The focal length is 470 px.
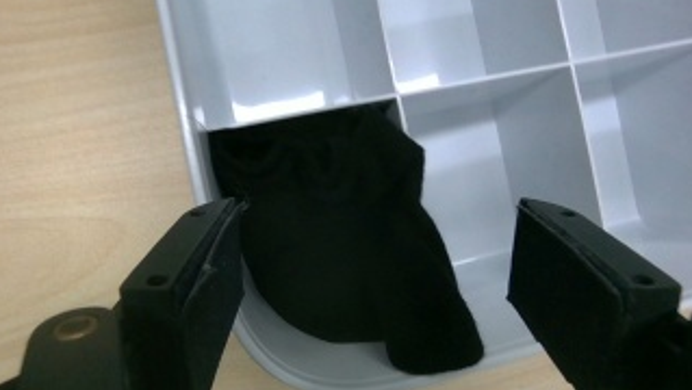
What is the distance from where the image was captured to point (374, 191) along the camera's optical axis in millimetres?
136

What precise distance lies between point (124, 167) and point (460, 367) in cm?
14.2

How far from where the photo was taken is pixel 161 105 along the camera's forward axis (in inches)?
7.29

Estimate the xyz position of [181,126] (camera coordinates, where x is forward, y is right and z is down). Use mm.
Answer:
(111, -39, -16)

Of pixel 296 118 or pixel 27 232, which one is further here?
pixel 27 232

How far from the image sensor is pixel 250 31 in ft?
0.624

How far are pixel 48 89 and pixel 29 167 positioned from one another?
0.101 ft

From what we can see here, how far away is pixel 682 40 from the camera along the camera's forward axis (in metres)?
0.183

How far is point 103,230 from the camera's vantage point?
0.180m

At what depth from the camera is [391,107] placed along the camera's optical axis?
0.151 metres

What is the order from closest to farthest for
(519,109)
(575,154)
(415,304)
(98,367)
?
(98,367) < (415,304) < (575,154) < (519,109)

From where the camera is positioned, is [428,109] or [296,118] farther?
[428,109]

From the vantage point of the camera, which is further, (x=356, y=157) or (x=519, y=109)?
(x=519, y=109)

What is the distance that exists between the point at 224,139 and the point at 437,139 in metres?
0.101

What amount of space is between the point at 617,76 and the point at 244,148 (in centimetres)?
17.7

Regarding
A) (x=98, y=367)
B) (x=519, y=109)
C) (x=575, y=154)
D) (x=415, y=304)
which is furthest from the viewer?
(x=519, y=109)

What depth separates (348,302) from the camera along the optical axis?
0.469 feet

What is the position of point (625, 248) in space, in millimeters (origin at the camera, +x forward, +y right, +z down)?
(79, 46, 9)

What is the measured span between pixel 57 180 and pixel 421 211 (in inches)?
5.47

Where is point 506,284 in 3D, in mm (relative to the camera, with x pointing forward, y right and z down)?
(188, 64, 36)

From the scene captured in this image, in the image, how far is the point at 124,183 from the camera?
182mm

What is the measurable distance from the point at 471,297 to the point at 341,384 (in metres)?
0.079

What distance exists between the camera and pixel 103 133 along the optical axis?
0.181m
